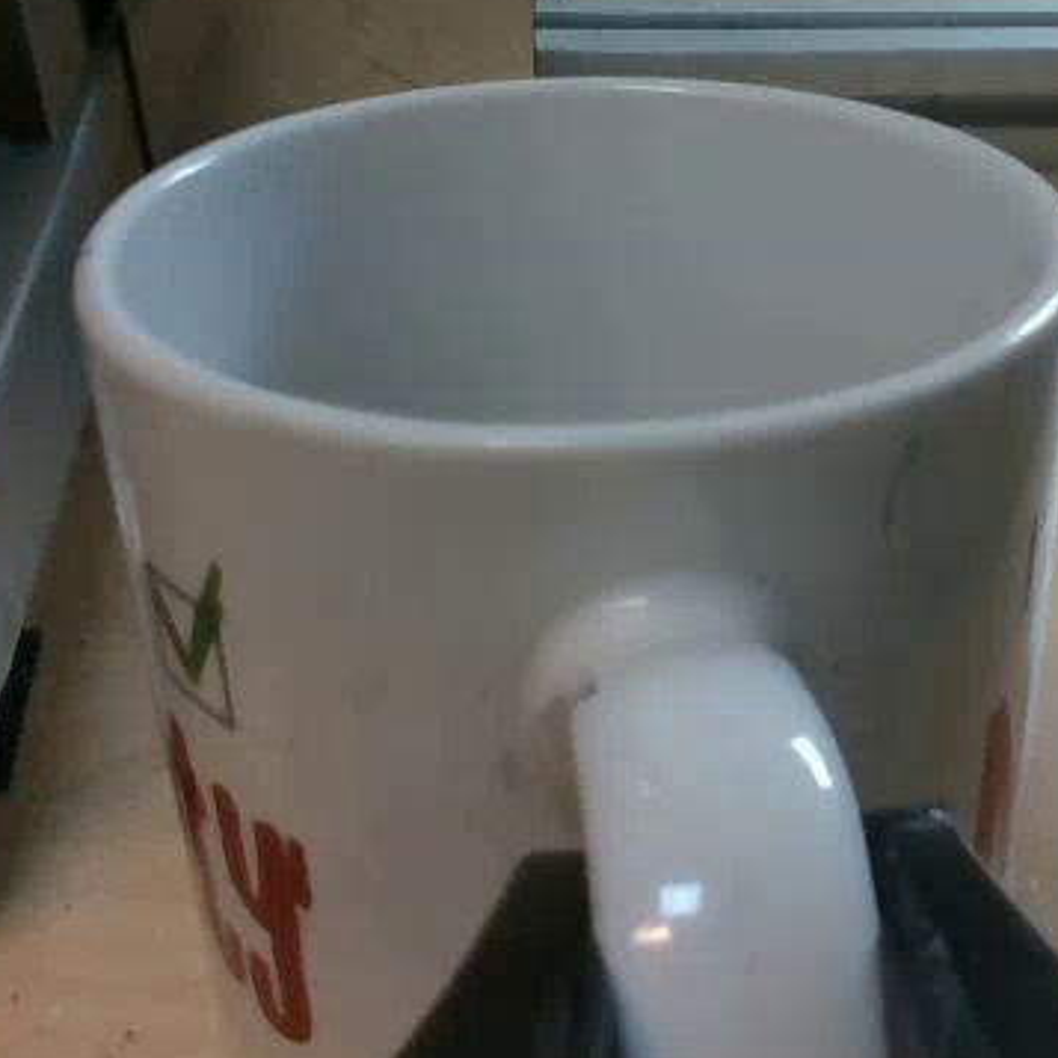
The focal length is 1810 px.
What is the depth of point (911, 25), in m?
0.411
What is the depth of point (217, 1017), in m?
0.239
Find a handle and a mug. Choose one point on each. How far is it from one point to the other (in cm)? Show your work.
Handle: at (727, 866), depth ≈ 9.7 cm
Mug: at (585, 437), depth ≈ 11.3 cm
Offset in the image plane ≈ 2.6 cm
Depth offset = 11.3 − 9.7 = 1.6 cm
Distance = √(offset in the image plane² + depth offset²) = √(2.6² + 1.6²) = 3.1 cm
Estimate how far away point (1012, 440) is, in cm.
13.5
